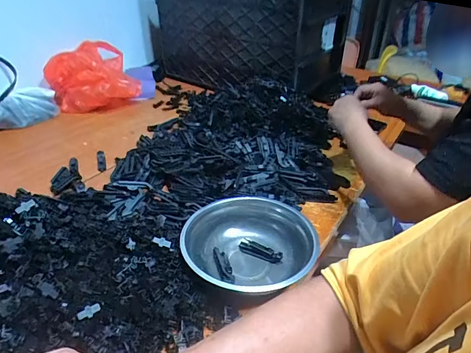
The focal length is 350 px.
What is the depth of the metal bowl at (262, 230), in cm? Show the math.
Edge pixels: (179, 246), (320, 247)
Physical size ≈ 21.9 cm
Size in the image = √((320 − 179)² + (247 − 246)²) = 141 px
Distance = focal length × physical size / size in the image = 350 × 21.9 / 141 = 54.4 cm
